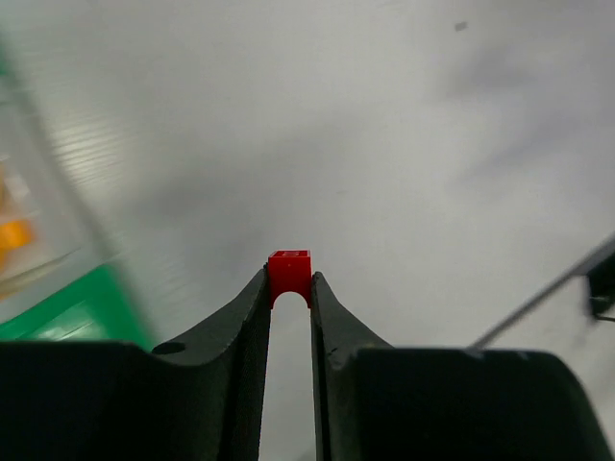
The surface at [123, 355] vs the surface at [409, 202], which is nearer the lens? surface at [123, 355]
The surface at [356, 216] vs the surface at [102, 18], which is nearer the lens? surface at [102, 18]
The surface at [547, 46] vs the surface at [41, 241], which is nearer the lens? surface at [41, 241]
